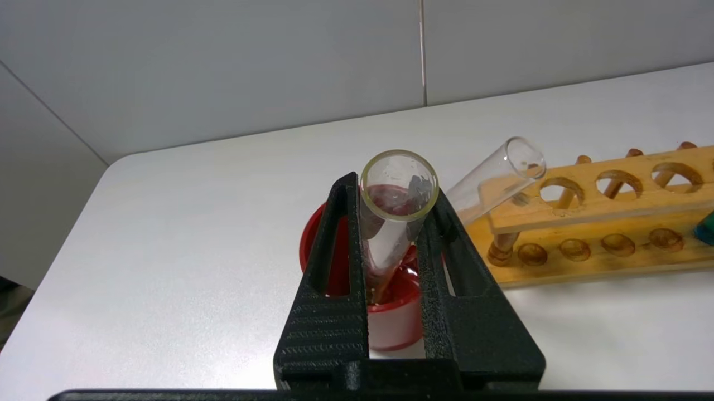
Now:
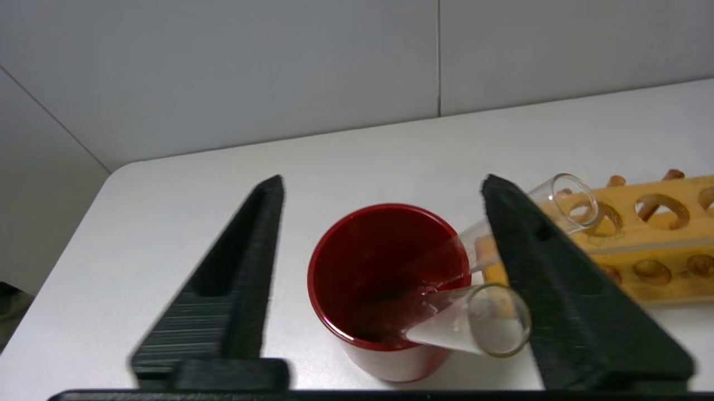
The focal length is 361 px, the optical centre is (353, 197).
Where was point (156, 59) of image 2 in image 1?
[151, 53]
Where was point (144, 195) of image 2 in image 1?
[142, 186]
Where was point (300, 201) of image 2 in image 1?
[293, 188]
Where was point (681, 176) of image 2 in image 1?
[640, 154]
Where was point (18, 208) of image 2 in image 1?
[17, 203]
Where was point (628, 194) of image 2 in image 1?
[590, 171]
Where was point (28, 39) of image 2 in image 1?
[26, 35]
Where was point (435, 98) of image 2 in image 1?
[421, 89]
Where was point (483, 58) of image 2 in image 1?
[465, 49]
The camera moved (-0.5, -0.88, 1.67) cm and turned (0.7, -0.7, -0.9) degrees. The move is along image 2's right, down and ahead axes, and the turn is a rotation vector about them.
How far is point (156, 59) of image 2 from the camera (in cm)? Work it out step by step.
Match in image 1: (151, 53)
Lens distortion: small
With the camera's turn undone = (151, 53) rotated by (-0.7, 0.7, 0.9) degrees = (160, 56)
Disparity in x = 160 − 156 = 4 px, too small to triangulate
Depth by eye ≈ 33.7 cm
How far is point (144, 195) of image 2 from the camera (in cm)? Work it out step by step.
Match in image 1: (142, 186)
Lens distortion: small
With the camera's turn undone = (142, 186) rotated by (-0.7, 0.7, 0.9) degrees = (148, 187)
Disparity in y = 187 − 195 = -8 px, too small to triangulate
Depth by eye ≈ 39.9 cm
